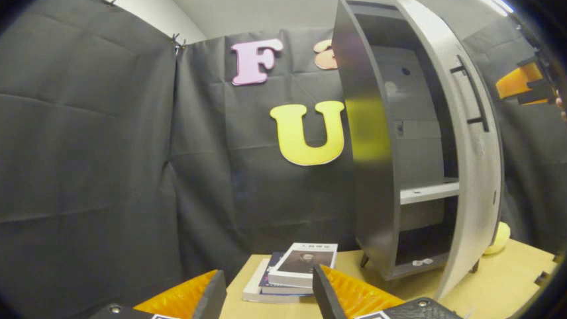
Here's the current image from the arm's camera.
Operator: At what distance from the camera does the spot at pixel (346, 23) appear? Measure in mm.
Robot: ~522 millimeters
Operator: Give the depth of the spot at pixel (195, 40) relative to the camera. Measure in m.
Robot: ~2.053 meters
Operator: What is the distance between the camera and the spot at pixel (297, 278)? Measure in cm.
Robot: ~49.3 centimeters
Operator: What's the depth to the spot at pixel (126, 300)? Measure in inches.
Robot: ~17.7 inches
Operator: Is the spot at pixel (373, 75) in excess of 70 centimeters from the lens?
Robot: No
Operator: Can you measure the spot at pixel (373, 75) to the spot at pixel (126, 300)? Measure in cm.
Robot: ~116.3 centimeters
